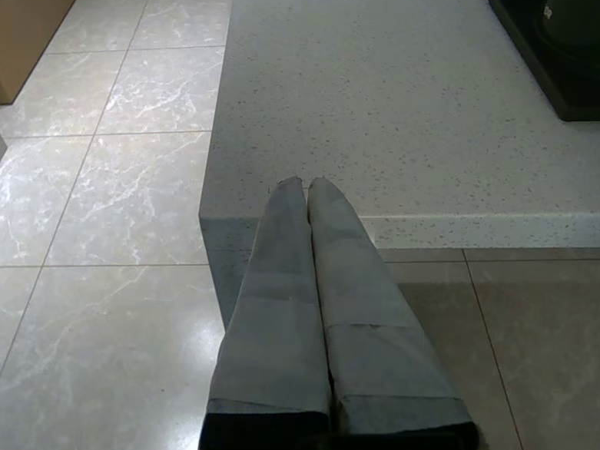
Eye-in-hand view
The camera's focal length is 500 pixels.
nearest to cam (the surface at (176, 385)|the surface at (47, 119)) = surface at (176, 385)
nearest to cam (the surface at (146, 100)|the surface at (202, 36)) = surface at (146, 100)
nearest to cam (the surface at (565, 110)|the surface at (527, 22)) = surface at (565, 110)
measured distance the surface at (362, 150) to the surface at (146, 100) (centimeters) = 181.7
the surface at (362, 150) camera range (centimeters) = 44.0
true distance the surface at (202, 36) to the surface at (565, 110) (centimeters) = 225.9
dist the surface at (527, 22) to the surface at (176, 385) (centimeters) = 103.4
